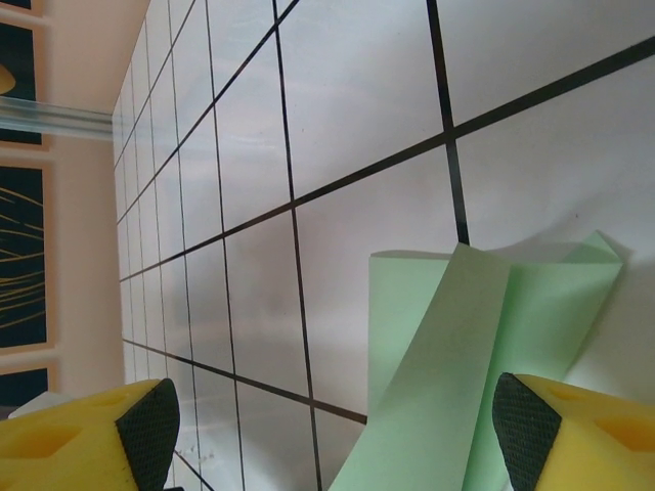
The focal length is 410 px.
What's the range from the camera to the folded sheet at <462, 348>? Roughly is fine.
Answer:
I'd say 4 inches.
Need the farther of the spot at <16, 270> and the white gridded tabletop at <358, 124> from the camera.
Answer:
The spot at <16, 270> lies farther out.
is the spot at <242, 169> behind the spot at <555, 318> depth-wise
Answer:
Yes.
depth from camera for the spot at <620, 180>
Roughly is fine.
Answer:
Approximately 4 inches.
